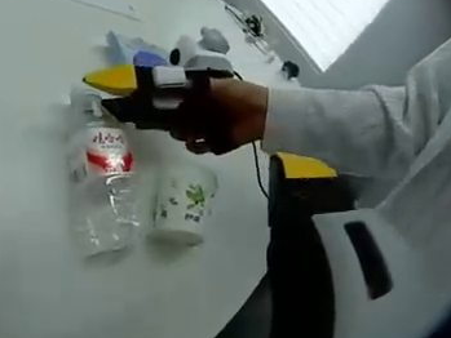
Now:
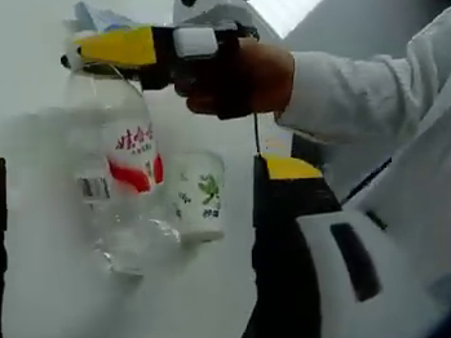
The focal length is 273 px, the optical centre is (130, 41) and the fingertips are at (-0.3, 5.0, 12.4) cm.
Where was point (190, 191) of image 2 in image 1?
[178, 196]
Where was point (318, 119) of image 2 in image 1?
[295, 146]
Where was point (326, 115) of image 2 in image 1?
[302, 143]
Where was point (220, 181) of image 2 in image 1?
[208, 192]
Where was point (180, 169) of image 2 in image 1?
[171, 178]
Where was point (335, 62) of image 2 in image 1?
[314, 94]
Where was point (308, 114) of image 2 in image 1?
[285, 142]
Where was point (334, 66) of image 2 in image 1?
[312, 98]
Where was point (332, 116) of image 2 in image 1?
[309, 145]
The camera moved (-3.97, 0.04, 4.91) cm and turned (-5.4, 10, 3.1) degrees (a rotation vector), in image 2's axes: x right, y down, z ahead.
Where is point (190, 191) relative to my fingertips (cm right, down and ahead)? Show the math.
Match in image 1: (178, 196)
Lens distortion: noticeable, but triangulation still works here
With the camera's turn undone = (178, 196) rotated by (5.4, -10, -3.1) degrees = (136, 160)
Parallax in x = 136 - 190 = -54 px
Pixels from centre = 136 - 130 = 6 px
Depth = (focal length * move right - pixels from centre * move ahead) / parallax = (273 * (-3.97) - 6 * 4.91) / (-54) = (-1083.81 - 29.46) / (-54) = -1113.27 / (-54) = 20.6 cm
Right of the camera ~ 5.2 cm
Down from the camera ~ 12.9 cm
Offset = (right, down, depth) - fingertips = (5.2, 12.9, 20.6) - (-0.3, 5.0, 12.4) = (5.5, 7.9, 8.2) cm
If I closed now, would that point be between the fingertips? no
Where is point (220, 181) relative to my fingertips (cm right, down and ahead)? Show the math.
Match in image 1: (208, 192)
Lens distortion: noticeable, but triangulation still works here
With the camera's turn undone = (208, 192) rotated by (5.4, -10, -3.1) degrees = (163, 153)
Parallax in x = 163 - 220 = -57 px
Pixels from centre = 163 - 130 = 33 px
Depth = (focal length * move right - pixels from centre * move ahead) / parallax = (273 * (-3.97) - 33 * 4.91) / (-57) = (-1083.81 - 162.03) / (-57) = -1245.84 / (-57) = 21.9 cm
Right of the camera ~ 8.2 cm
Down from the camera ~ 12.9 cm
Offset = (right, down, depth) - fingertips = (8.2, 12.9, 21.9) - (-0.3, 5.0, 12.4) = (8.5, 7.9, 9.5) cm
If I closed now, would that point be between the fingertips? no
